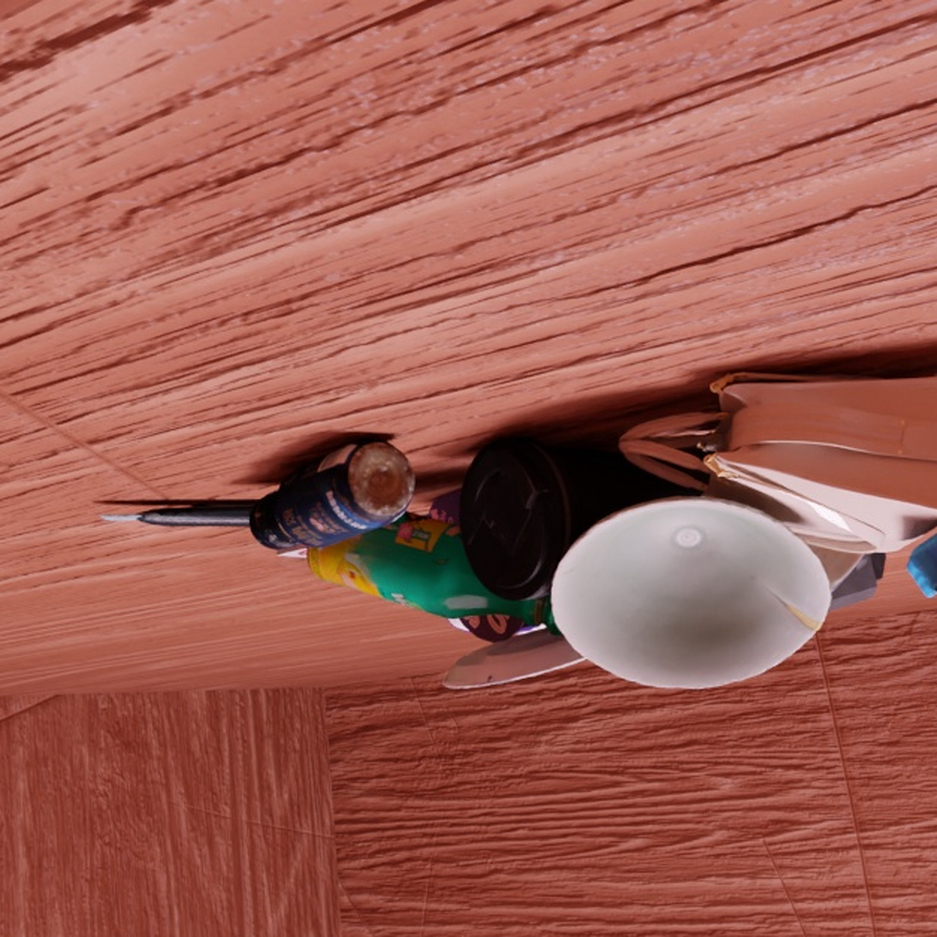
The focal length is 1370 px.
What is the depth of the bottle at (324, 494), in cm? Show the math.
Edges: (257, 540), (410, 463)
Real size parallel to the image plane ≈ 11.3 cm
Apparent size = √((410 - 257)² + (540 - 463)²) = 171 px
Distance = focal length · real size / apparent size = 1370 · 11.3 / 171 = 90.5 cm
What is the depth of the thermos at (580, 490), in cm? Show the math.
Edges: (459, 493), (695, 493)
Real size parallel to the image plane ≈ 16.3 cm
Apparent size = 695 - 459 = 236 px
Distance = focal length · real size / apparent size = 1370 · 16.3 / 236 = 94.6 cm
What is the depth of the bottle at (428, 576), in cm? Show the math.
Edges: (325, 547), (551, 629)
Real size parallel to the image plane ≈ 17.5 cm
Apparent size = √((551 - 325)² + (629 - 547)²) = 240 px
Distance = focal length · real size / apparent size = 1370 · 17.5 / 240 = 99.9 cm
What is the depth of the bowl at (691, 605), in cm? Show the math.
Edges: (551, 591), (832, 591)
Real size parallel to the image plane ≈ 18.0 cm
Apparent size = 832 - 551 = 281 px
Distance = focal length · real size / apparent size = 1370 · 18.0 / 281 = 87.8 cm
